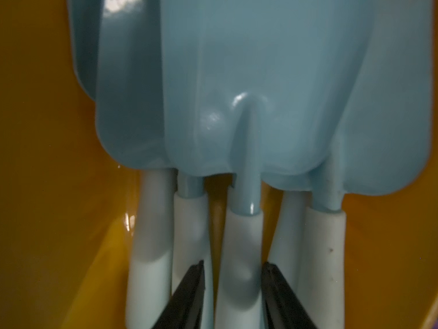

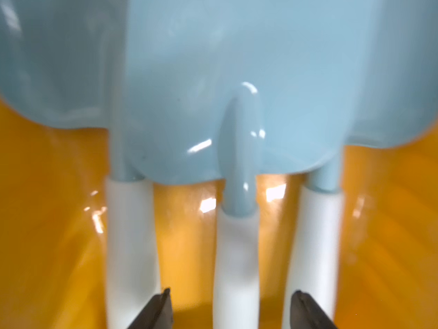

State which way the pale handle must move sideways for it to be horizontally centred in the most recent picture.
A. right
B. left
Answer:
B. left
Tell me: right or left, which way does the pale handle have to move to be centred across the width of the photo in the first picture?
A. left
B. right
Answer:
A. left
